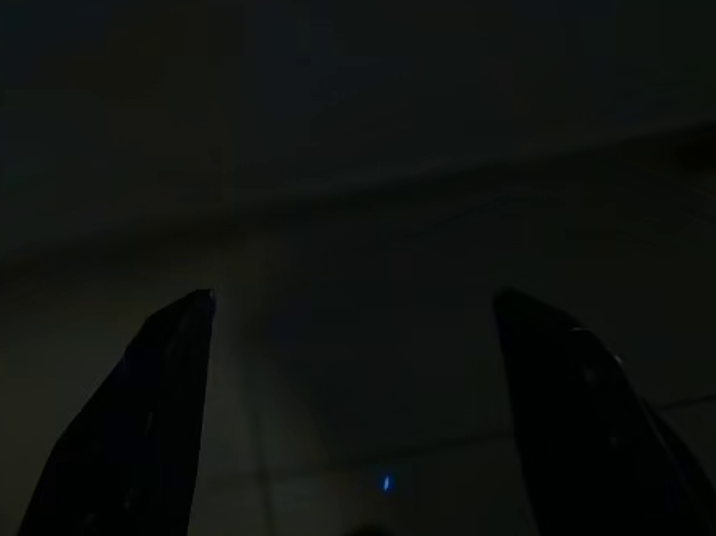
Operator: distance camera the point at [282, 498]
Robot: The point at [282, 498] sits about 68.7 cm away.
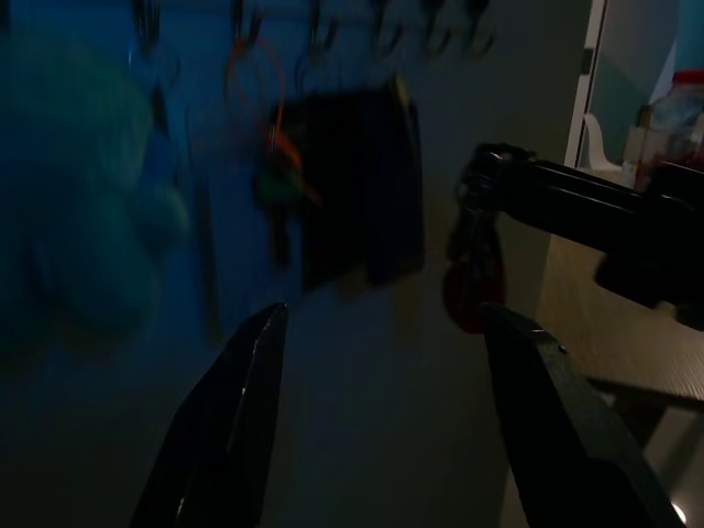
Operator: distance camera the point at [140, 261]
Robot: The point at [140, 261] sits about 14.9 cm away.
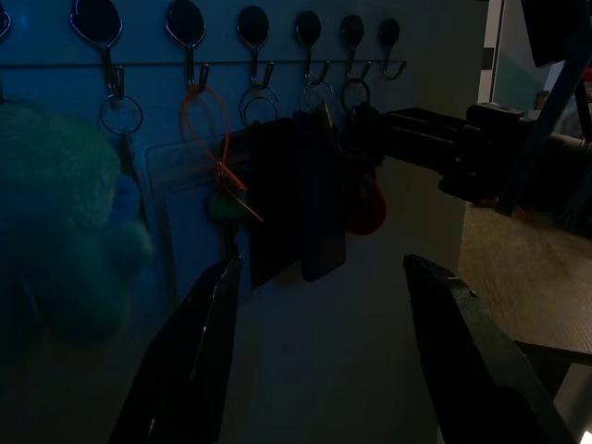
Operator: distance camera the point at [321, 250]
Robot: The point at [321, 250] sits about 25.5 cm away.
